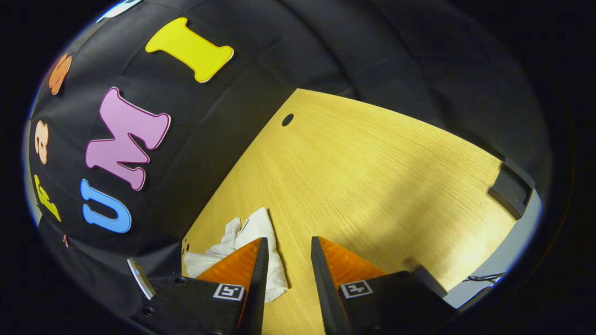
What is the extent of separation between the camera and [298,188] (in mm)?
374

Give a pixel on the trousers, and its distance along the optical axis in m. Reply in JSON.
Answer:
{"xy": [254, 233], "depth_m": 0.371}

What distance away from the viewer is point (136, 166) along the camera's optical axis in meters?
0.452

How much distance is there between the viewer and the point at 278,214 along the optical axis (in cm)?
37.5

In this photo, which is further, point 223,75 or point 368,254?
point 223,75

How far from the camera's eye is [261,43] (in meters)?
0.447

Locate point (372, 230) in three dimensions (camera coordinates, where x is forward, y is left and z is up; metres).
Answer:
(0.221, -0.106, -0.101)

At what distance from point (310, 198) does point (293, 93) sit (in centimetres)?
48.7

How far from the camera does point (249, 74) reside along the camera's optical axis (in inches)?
19.89

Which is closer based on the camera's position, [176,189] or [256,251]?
[256,251]

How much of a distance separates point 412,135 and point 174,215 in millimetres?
941

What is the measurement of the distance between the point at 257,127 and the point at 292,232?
47.6 cm

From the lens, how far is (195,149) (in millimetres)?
567

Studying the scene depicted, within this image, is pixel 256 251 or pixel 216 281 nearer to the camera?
pixel 216 281

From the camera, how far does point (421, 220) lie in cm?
17.6

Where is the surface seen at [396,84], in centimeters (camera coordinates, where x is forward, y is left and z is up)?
(48.6, -35.3, 32.5)

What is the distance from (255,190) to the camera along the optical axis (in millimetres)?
492

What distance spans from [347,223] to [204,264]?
1.189 feet
